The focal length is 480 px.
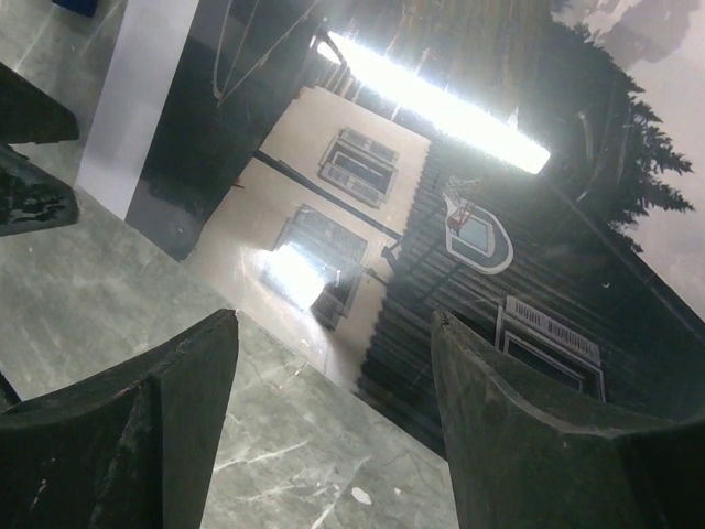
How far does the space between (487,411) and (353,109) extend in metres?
0.111

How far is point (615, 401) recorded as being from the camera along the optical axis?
0.136m

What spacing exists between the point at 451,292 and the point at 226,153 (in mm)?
103

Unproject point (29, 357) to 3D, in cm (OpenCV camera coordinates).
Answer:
(-18.1, 5.2, 26.5)

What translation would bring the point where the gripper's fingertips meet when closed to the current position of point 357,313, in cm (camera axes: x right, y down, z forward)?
(0.8, -0.1, 2.1)

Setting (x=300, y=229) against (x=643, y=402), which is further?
(x=300, y=229)

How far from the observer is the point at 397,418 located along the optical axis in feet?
0.550

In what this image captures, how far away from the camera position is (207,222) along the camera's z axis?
0.645 feet

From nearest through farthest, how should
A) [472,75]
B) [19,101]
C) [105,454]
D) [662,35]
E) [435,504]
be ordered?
[105,454] → [662,35] → [472,75] → [435,504] → [19,101]

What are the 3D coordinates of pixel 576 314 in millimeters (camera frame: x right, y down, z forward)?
(65, 15, 138)

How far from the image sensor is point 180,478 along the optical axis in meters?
0.100

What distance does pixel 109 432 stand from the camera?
0.071 m

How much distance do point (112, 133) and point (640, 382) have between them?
229mm

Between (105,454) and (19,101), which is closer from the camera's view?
(105,454)

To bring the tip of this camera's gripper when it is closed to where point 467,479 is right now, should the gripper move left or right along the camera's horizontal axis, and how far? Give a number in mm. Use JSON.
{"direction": "right", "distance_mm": 31}

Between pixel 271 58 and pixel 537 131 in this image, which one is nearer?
pixel 537 131

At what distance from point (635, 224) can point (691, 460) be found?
106 millimetres

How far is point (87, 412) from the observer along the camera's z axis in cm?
7.0

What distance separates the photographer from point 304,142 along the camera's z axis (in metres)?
0.171

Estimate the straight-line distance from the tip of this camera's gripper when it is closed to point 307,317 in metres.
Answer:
0.032

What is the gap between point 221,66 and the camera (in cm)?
18.6

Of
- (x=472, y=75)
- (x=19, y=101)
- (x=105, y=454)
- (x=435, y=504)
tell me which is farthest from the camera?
(x=19, y=101)

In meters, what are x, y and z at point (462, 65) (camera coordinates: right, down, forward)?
(0.033, -0.061, 0.145)

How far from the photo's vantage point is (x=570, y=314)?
0.139 m

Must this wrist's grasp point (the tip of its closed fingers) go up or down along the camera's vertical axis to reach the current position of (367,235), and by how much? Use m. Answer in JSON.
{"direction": "up", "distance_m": 0.028}

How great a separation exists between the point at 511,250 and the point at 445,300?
0.086 ft

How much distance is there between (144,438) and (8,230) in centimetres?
10.0
